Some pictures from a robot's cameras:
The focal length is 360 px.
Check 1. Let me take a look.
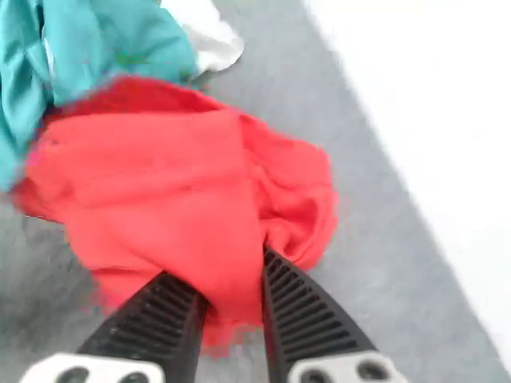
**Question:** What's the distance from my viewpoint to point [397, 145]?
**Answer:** ~467 mm

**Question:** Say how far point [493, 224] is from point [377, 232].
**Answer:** ~128 mm

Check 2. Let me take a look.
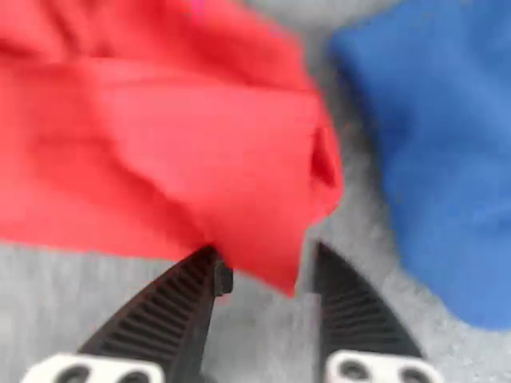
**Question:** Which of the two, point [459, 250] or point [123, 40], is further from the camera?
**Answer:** Point [459, 250]

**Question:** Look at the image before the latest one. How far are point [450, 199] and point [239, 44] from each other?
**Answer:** ~316 mm

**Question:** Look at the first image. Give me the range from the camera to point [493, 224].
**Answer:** ~413 mm

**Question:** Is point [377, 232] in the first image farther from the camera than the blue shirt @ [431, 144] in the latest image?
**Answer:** Yes

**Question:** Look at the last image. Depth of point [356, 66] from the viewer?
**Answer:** ~144 mm

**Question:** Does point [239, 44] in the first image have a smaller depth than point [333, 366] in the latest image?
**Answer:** No

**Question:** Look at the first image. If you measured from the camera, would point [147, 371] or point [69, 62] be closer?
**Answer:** Point [147, 371]

